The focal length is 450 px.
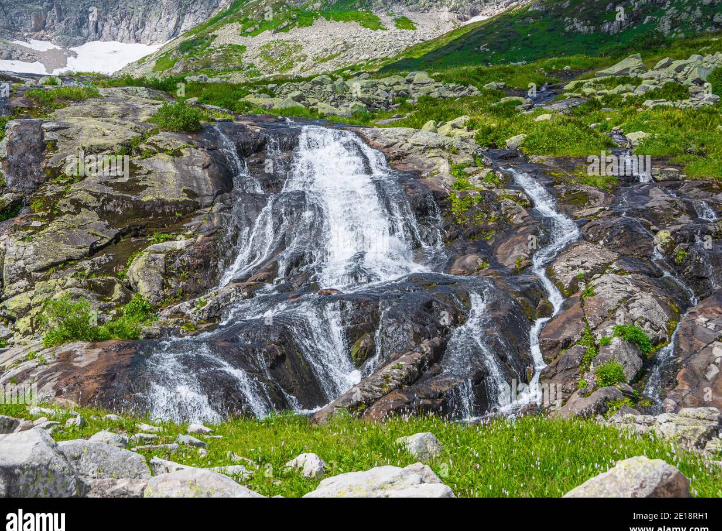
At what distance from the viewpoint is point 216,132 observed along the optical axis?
3145 centimetres

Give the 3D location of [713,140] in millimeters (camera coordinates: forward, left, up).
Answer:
(29277, -22765, 8049)

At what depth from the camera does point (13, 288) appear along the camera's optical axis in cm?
1949

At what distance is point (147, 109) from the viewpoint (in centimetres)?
3252

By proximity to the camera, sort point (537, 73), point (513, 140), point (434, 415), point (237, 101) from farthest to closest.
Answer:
point (537, 73) > point (237, 101) > point (513, 140) > point (434, 415)

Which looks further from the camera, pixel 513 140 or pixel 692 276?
pixel 513 140

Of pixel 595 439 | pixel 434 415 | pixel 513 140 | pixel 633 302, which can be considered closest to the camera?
pixel 595 439

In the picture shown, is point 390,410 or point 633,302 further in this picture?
point 633,302

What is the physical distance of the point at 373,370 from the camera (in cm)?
1498

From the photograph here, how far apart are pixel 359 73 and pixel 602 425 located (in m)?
66.2

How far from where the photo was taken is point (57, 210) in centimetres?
2237

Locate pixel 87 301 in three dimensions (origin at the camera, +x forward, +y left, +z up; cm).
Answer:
(1744, 1069, -142)

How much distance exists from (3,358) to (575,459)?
16.8 metres

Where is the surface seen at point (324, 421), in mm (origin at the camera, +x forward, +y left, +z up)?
(10792, 876, -3775)

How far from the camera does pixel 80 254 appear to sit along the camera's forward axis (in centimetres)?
2102

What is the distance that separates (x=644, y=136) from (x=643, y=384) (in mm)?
24942

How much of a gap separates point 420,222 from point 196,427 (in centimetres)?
1787

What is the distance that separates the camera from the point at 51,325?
1641cm

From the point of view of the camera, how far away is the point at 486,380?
13.8 meters

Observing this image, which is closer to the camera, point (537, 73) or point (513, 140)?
point (513, 140)

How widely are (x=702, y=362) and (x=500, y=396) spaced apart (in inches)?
228

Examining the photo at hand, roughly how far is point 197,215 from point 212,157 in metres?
5.07

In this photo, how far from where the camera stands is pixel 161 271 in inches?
806
